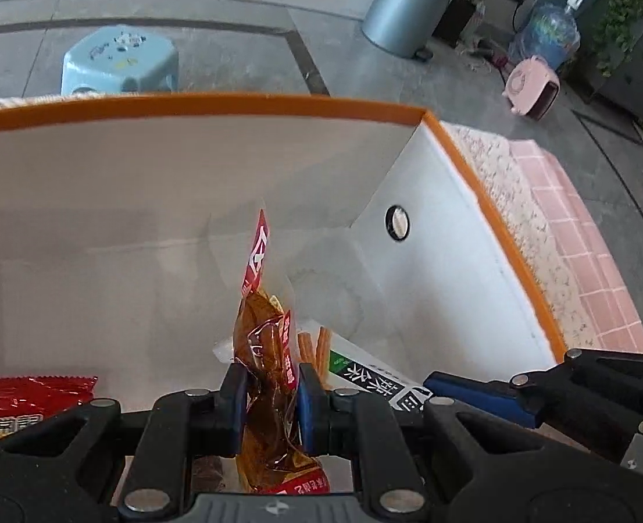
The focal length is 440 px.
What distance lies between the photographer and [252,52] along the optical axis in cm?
111.4

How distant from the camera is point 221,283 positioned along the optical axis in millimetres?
249

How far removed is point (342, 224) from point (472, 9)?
5.740 feet

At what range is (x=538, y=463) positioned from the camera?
0.211ft

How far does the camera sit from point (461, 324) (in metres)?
0.232

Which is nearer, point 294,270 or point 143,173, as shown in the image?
point 143,173

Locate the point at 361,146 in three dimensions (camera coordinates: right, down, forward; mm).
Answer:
(23, -64, 235)

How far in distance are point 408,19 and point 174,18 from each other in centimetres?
76.1

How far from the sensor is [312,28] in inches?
51.38

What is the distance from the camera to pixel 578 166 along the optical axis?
1.539 metres

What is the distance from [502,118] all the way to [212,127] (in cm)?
152.9

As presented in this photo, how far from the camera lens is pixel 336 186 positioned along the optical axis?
0.853ft

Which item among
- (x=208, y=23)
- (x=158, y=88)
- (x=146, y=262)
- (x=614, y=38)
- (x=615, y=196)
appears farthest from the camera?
(x=614, y=38)

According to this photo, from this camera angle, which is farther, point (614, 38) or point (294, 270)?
point (614, 38)

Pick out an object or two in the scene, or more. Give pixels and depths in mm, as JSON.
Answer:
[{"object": "grey metal pedal bin", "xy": [411, 2], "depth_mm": 1238}, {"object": "light-blue plastic stool", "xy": [121, 60], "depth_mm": 707}]

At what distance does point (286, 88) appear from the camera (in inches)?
42.24

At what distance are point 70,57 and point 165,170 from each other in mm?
716

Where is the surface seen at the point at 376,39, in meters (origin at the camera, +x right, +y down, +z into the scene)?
(0.208, -0.780, 1.384)
